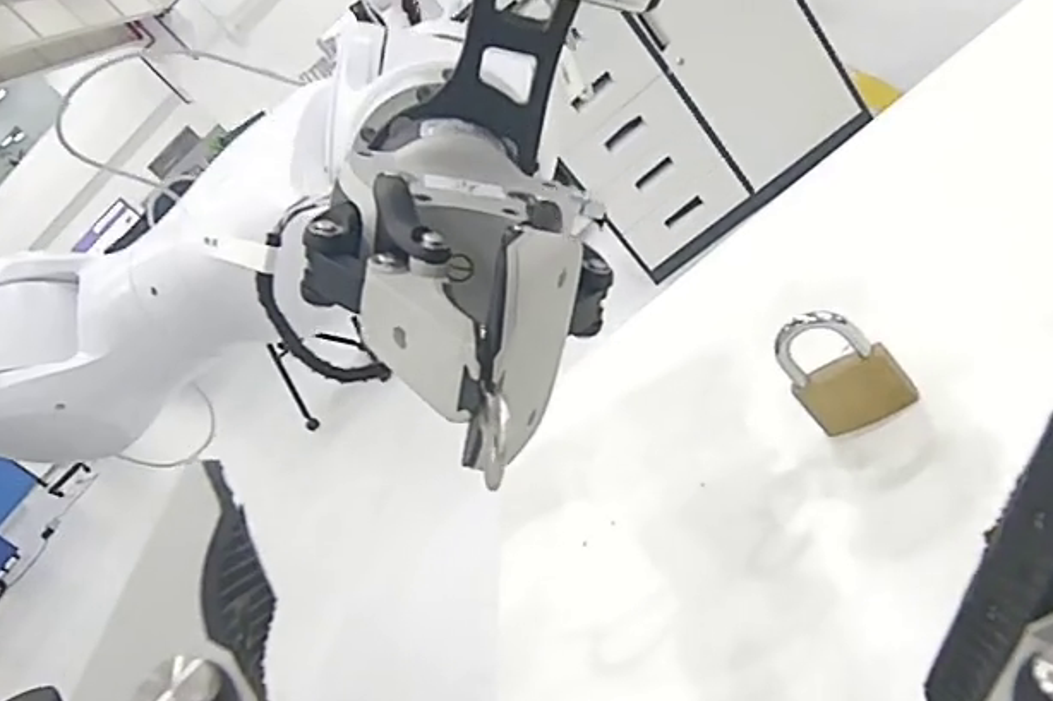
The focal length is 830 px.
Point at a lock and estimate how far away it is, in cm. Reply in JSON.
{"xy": [848, 386], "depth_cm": 35.9}
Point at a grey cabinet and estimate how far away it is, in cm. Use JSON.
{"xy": [667, 143], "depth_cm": 199.5}
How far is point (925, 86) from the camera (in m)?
0.534
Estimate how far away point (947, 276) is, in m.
0.395
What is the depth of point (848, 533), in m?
0.333
